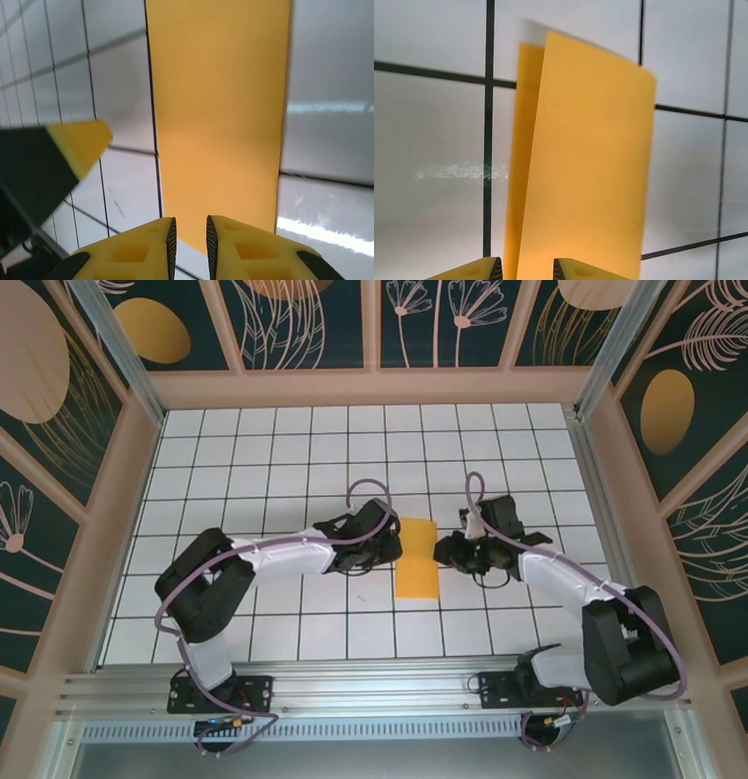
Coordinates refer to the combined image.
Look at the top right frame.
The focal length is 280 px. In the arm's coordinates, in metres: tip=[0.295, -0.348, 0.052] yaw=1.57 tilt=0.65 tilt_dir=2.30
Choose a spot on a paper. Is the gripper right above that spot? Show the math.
Paper: at (588, 176)
Spot straight below the gripper: (483, 238)
Gap right in the image ≈ 0.063 m
Gap up in the image ≈ 0.028 m
Image right, in the arm's axes = (cos(yaw), sin(yaw)) = (cos(1.57), sin(1.57)) = (0.001, 1.000)
Image up, in the arm's axes = (-sin(yaw), cos(yaw)) = (-1.000, 0.001)
Move = gap right × image right + gap up × image up = 0.063 × (0.001, 1.000) + 0.028 × (-1.000, 0.001) = (-0.028, 0.063) m
Target = tip + move = (0.295, -0.348) + (-0.028, 0.063) = (0.267, -0.285) m
Distance to move = √((-0.028)² + 0.063²) = 0.069 m
Lined up (within 0.02 m)? 0.069 ≥ 0.02, so no
